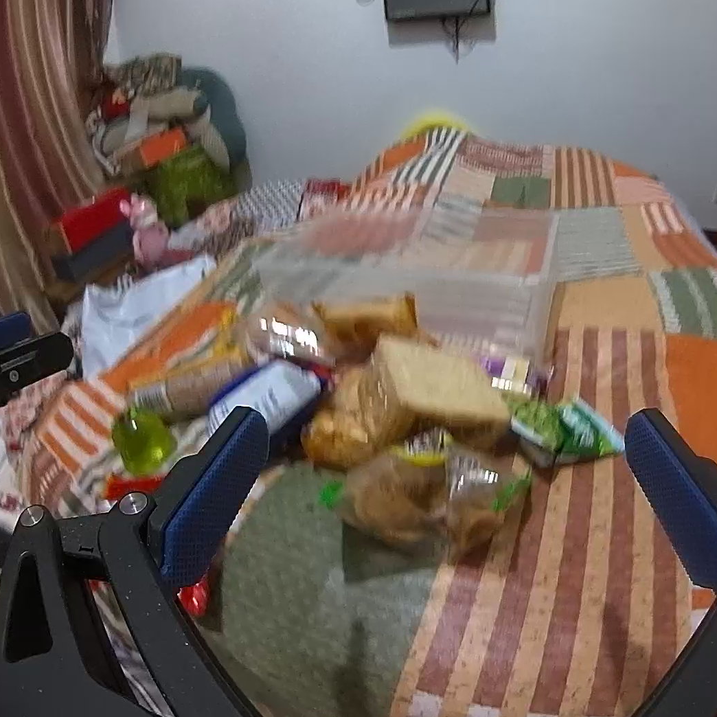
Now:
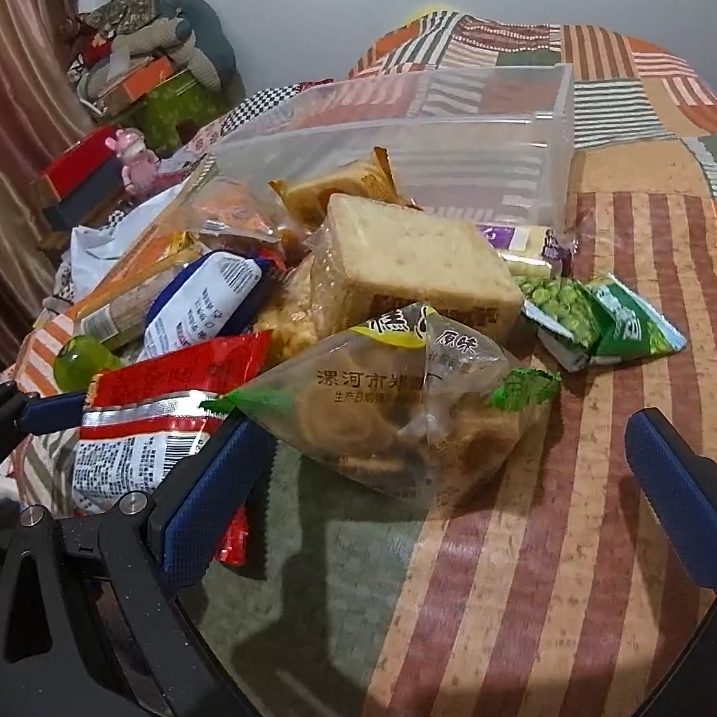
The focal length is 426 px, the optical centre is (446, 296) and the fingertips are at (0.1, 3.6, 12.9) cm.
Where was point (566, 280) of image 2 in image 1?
[542, 401]
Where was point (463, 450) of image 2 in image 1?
[468, 530]
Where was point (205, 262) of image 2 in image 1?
[268, 369]
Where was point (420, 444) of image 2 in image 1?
[439, 523]
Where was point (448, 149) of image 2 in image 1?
[451, 283]
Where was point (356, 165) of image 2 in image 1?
[387, 304]
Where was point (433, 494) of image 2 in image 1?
[446, 553]
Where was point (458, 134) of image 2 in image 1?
[462, 278]
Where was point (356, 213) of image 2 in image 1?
[399, 353]
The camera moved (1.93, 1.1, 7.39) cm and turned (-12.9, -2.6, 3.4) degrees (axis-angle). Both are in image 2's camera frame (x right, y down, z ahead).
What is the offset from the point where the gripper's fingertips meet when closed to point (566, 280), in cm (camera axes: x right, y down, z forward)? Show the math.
Match in image 1: (542, 401)
Lens distortion: too large to triangulate
Depth by eye ≈ 16.9 cm
Right of the camera = (x - centre x) × depth / focal length = (566 - 446) × 16.9 / 426 = 4.8 cm
Down from the camera = (y - centre y) × depth / focal length = (280 - 296) × 16.9 / 426 = -0.6 cm
From the fingertips = (right, down, depth) - fingertips = (4.8, -0.6, 16.9) - (0.1, 3.6, 12.9) = (4.7, -4.2, 4.0) cm
If I closed now, would that point be between the fingertips? no
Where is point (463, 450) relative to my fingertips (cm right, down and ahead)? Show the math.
Match in image 1: (468, 530)
Lens distortion: too large to triangulate
Depth by eye ≈ 11.6 cm
Right of the camera ≈ 0.5 cm
Down from the camera ≈ 4.4 cm
From the fingertips = (right, down, depth) - fingertips = (0.5, 4.4, 11.6) - (0.1, 3.6, 12.9) = (0.4, 0.8, -1.3) cm
If I closed now, would that point be between the fingertips? yes
